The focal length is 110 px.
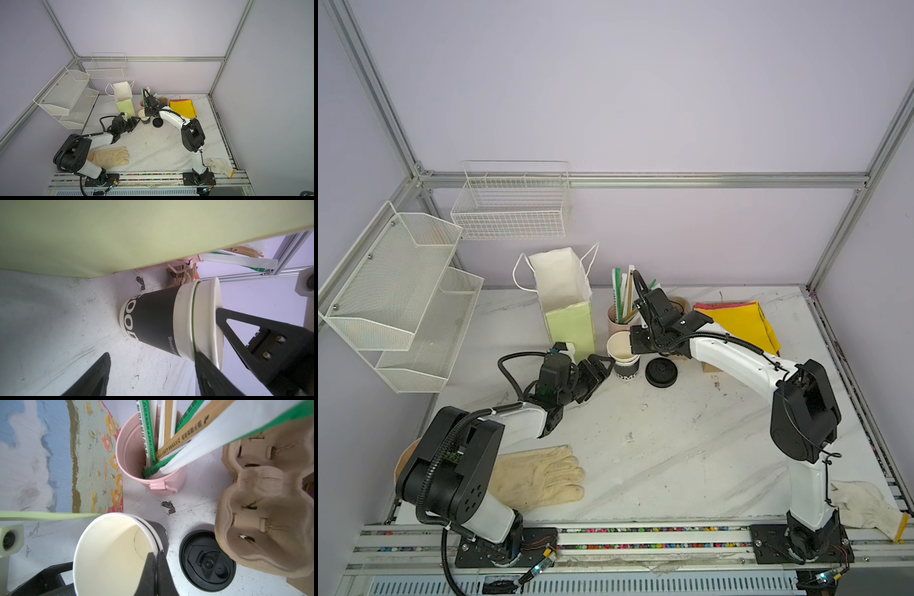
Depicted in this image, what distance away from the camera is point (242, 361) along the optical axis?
0.134 m

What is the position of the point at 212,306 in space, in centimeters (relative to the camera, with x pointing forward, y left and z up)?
(8.9, -4.7, -0.7)

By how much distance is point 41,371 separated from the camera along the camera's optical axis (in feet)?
0.323

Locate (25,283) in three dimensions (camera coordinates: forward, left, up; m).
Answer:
(0.092, 0.108, 0.010)

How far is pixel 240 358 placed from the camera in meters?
0.136

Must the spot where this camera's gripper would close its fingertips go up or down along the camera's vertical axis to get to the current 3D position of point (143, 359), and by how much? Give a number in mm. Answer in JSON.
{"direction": "down", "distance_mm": 67}

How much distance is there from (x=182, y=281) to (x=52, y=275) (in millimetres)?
235

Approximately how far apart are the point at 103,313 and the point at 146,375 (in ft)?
0.528

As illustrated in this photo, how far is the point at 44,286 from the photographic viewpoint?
10.2 centimetres

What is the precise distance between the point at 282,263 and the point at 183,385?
68.5 centimetres

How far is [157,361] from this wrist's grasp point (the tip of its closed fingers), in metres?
0.199

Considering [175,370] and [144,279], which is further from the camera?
[175,370]

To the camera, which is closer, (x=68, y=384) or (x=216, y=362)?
(x=216, y=362)

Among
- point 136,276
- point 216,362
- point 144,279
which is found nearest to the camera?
point 216,362

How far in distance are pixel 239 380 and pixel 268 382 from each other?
671mm

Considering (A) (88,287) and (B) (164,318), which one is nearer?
(B) (164,318)

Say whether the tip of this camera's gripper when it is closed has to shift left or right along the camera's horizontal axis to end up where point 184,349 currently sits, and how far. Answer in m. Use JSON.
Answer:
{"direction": "right", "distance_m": 0.029}

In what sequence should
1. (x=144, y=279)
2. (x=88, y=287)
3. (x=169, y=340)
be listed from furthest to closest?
1. (x=144, y=279)
2. (x=88, y=287)
3. (x=169, y=340)

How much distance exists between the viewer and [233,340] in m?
0.138

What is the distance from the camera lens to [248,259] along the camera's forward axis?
0.171 m

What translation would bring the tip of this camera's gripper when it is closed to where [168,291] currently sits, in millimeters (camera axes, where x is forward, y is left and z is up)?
(31, -17, 56)

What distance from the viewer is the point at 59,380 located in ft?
0.359

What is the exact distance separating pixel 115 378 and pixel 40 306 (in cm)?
13.3

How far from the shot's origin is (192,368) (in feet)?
1.835

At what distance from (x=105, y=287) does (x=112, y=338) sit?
0.071m

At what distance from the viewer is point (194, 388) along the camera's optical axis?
0.568m

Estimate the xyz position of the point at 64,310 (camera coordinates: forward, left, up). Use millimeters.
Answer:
(115, 93, -14)
